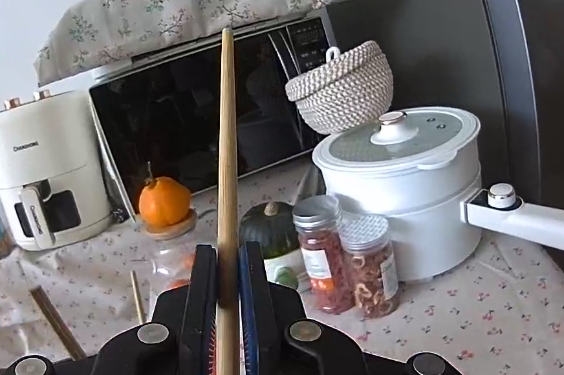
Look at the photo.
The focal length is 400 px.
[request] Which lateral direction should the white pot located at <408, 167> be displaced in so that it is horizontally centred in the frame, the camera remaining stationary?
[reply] left
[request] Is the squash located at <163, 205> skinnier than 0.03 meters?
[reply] nope
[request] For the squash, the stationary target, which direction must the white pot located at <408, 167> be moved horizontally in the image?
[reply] left
